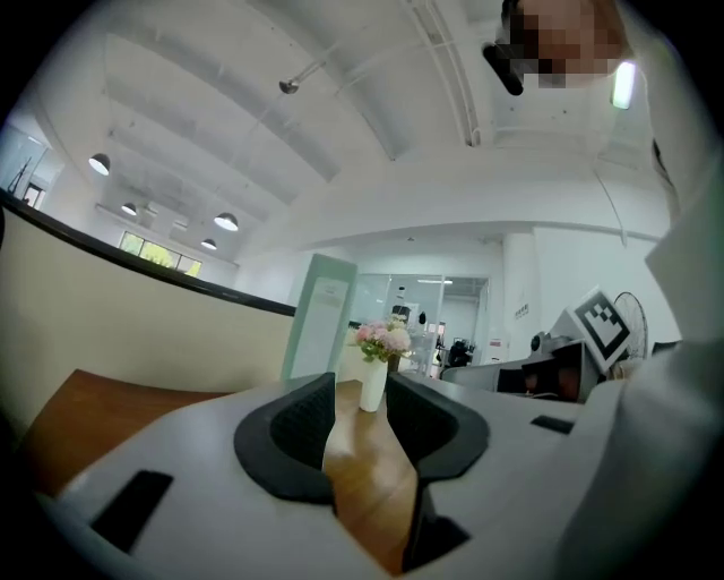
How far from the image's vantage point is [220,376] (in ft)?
1.171

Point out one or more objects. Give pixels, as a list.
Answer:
- folder (319, 313)

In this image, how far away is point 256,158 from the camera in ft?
8.091

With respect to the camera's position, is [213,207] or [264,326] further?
[213,207]

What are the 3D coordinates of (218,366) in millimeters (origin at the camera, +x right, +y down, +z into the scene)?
(-389, 207, 359)

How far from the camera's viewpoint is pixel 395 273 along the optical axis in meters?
3.850

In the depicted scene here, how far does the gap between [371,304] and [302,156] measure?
338.8 centimetres

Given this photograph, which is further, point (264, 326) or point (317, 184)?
point (317, 184)

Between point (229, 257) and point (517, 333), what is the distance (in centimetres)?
705.9

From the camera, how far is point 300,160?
8.508 feet

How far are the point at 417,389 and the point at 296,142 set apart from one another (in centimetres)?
354.0

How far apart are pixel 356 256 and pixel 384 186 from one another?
7.614ft

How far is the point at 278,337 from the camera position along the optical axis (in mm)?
520

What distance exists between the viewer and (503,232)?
1384 millimetres

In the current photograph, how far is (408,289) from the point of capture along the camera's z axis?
3662mm

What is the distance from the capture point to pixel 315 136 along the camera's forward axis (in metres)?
2.148

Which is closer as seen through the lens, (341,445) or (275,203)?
(341,445)

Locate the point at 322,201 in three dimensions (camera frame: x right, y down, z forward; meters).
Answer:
(-0.741, -1.658, 2.934)
